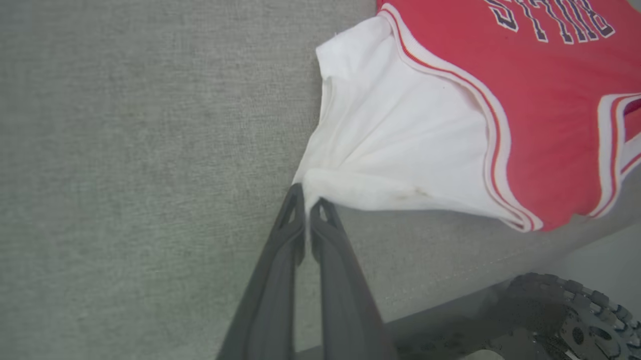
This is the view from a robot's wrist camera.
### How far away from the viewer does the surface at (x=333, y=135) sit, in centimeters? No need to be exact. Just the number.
13

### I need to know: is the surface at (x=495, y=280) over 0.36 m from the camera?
No.

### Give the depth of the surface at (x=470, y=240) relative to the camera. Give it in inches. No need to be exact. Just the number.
6

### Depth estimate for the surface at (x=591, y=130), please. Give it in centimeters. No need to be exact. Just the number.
18

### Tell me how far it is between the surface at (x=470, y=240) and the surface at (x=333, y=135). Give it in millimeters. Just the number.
112

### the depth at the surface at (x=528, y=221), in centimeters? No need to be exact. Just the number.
16

